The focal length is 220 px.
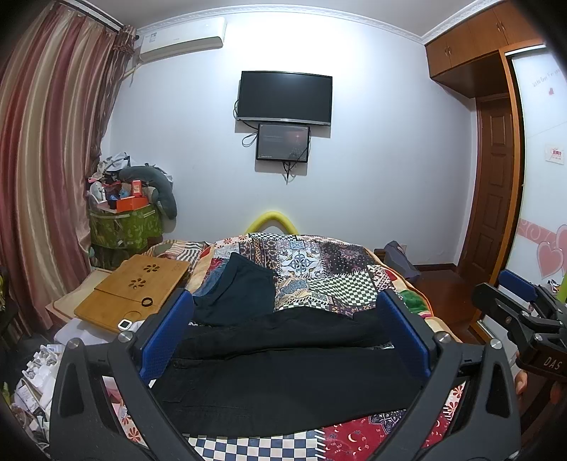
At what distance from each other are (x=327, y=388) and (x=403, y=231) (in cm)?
195.4

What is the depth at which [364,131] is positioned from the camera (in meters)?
1.614

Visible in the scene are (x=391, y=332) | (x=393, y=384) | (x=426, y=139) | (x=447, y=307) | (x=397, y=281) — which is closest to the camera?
(x=391, y=332)

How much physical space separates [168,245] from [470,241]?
9.176ft

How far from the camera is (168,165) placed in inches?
64.40

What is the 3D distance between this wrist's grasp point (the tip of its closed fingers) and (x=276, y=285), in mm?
734

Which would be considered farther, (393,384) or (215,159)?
(215,159)

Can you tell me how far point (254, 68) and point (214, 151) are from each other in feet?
2.575

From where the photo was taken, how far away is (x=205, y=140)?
5.254ft

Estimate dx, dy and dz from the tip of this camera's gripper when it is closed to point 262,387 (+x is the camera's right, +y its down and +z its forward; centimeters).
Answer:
(-3.4, 22.0, 15.3)

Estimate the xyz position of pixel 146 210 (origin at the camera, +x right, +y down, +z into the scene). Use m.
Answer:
(-1.072, -0.147, 1.459)

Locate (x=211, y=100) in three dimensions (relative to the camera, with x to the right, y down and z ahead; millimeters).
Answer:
(-597, -1058, 1502)

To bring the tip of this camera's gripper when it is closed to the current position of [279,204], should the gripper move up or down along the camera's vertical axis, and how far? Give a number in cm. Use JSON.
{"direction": "up", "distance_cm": 23.2}

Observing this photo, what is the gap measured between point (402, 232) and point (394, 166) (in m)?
0.629

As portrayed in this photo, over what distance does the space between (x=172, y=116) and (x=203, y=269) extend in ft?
4.760

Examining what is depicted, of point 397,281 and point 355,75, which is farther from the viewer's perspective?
point 355,75

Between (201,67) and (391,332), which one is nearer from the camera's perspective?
(391,332)

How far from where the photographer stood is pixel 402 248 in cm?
194.5

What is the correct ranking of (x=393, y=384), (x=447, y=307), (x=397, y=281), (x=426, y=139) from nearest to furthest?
(x=393, y=384) → (x=397, y=281) → (x=447, y=307) → (x=426, y=139)

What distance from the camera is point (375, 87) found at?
149.0 centimetres

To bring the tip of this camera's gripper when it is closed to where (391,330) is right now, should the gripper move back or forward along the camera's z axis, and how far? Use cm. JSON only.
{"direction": "back", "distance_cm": 3.5}

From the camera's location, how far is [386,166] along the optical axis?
5.590 feet

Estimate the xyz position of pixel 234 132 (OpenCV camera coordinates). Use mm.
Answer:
(-392, -769, 1596)

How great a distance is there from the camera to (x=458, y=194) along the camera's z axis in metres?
1.788

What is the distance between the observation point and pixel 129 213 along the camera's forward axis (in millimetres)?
1290

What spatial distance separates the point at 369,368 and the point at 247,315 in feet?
1.206

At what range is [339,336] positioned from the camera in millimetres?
420
